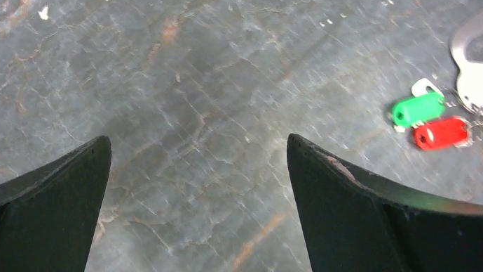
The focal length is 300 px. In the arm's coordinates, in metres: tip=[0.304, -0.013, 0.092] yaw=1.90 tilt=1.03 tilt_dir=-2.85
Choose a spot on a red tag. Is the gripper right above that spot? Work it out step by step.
Red tag: at (441, 134)
Spot straight below the gripper: (191, 144)
Offset right in the picture ≈ 0.204 m
Offset up in the picture ≈ 0.007 m
Picture right, in the arm's axes = (cos(yaw), sin(yaw)) = (cos(1.90), sin(1.90)) = (-0.323, 0.946)
Picture up, in the arm's axes = (-sin(yaw), cos(yaw)) = (-0.946, -0.323)
Move = offset right * picture right + offset up * picture up = 0.204 * (-0.323, 0.946) + 0.007 * (-0.946, -0.323) = (-0.073, 0.191) m
New position = tip + move = (0.304, -0.013) + (-0.073, 0.191) = (0.231, 0.178) m
Length of the move = sqrt((-0.073)^2 + 0.191^2) = 0.204 m
Lined up (within 0.02 m)? 0.204 >= 0.02, so no
